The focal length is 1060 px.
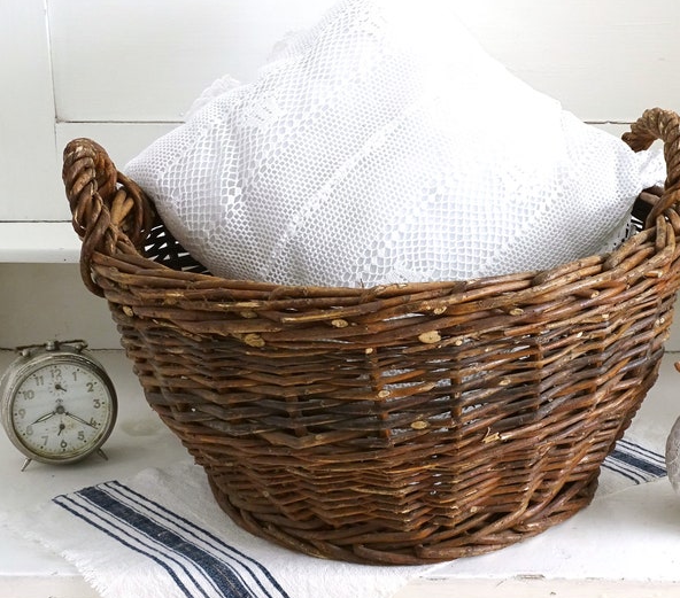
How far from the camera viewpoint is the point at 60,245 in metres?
1.20

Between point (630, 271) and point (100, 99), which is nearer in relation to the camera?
point (630, 271)

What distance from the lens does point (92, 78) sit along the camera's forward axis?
1.24 meters

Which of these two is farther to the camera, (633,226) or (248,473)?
(633,226)

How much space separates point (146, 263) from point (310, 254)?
14cm

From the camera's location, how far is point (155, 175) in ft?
2.93

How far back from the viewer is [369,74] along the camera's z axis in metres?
0.87

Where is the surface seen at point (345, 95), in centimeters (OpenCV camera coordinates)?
(0, -17, 87)

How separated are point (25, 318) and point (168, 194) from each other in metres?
0.50

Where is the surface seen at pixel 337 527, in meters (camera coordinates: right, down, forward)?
(0.00, 0.17, 0.80)

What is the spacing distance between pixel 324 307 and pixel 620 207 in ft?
1.04

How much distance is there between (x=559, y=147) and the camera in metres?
0.86

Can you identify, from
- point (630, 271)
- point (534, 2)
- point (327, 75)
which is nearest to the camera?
point (630, 271)

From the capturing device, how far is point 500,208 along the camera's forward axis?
2.68 ft

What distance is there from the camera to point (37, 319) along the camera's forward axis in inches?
51.6

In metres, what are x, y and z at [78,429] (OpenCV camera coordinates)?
(-0.24, 0.12, 0.99)

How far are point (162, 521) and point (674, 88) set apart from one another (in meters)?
0.76

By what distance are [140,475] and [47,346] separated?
5.8 inches

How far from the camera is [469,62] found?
2.93 ft

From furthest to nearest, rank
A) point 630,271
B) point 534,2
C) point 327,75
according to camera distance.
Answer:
point 534,2, point 327,75, point 630,271

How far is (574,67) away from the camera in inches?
47.8

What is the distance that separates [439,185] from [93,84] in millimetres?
584
